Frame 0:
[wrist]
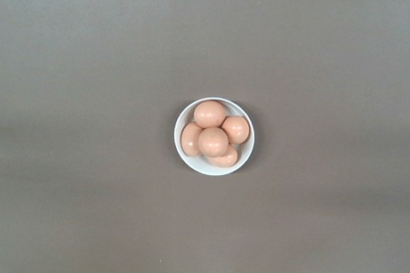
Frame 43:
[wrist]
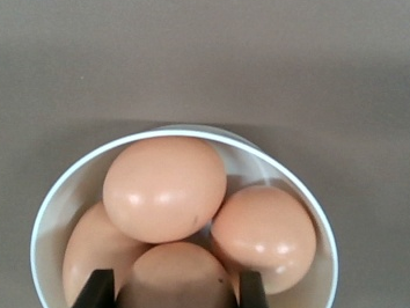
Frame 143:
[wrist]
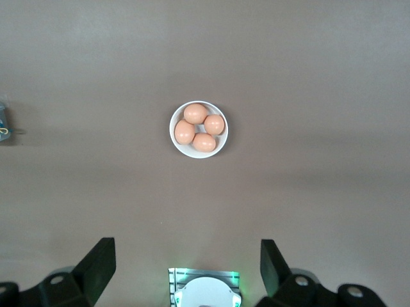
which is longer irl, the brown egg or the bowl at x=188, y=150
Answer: The bowl
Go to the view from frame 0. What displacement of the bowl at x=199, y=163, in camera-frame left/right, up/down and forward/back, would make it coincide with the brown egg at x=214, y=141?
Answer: Right 25 mm, up 31 mm and back 46 mm
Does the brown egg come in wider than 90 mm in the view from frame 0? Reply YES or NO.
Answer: NO
